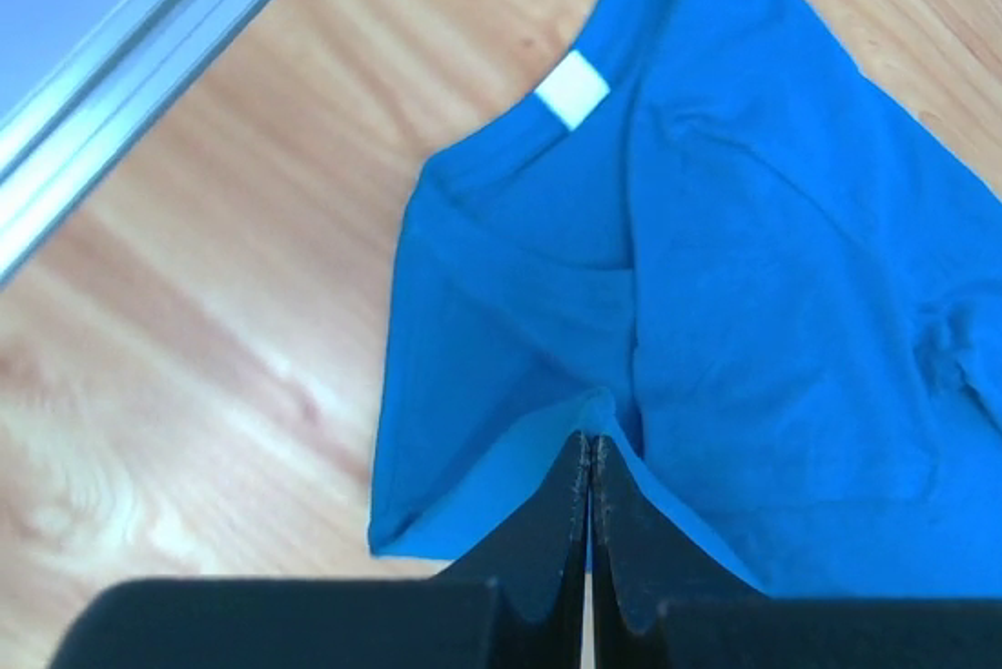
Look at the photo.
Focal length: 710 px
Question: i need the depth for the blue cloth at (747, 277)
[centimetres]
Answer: 33 cm

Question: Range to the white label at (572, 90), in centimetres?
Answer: 31 cm

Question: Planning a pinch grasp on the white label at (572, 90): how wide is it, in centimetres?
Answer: 3 cm

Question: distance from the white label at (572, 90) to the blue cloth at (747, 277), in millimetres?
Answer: 116 mm

